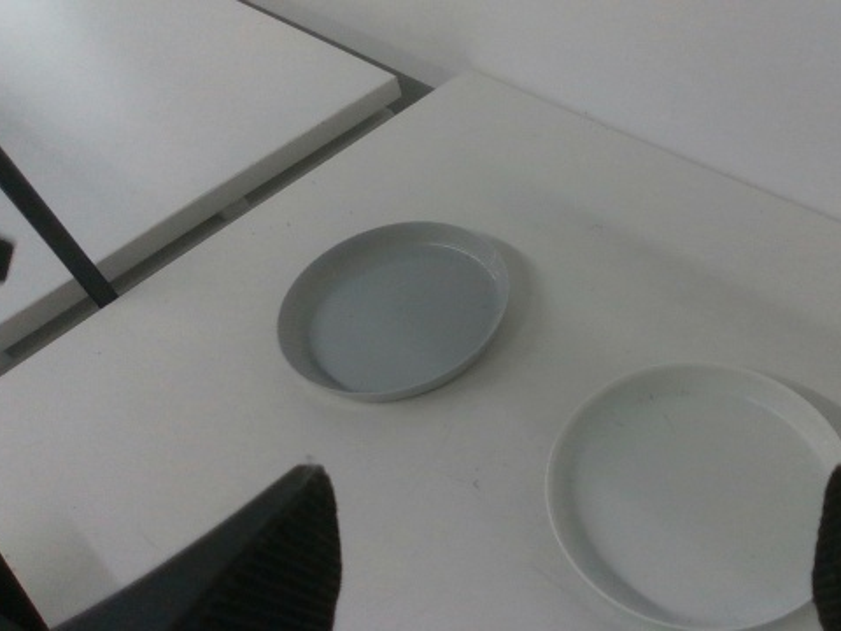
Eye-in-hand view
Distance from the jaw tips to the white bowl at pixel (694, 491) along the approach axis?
That'd be 32.8 cm.
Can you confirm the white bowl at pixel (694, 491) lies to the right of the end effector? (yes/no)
yes
